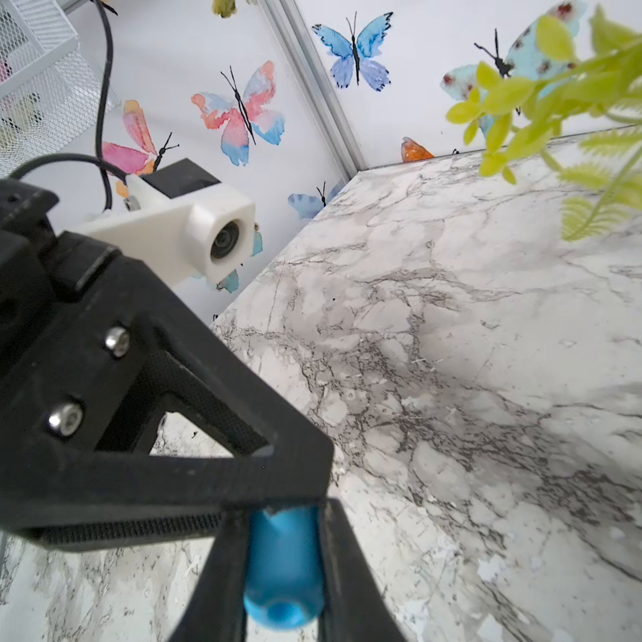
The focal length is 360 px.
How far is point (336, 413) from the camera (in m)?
0.28
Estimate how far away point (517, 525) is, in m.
0.17
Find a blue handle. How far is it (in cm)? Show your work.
Position in the image: (280, 567)
Endpoints: (247, 568), (322, 568)
Span in pixels = 322 - 247 = 75 px
True span ~ 1.6 cm
Distance = focal length * true span / span in pixels = 360 * 1.6 / 75 = 7.7 cm
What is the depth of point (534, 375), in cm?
21.8
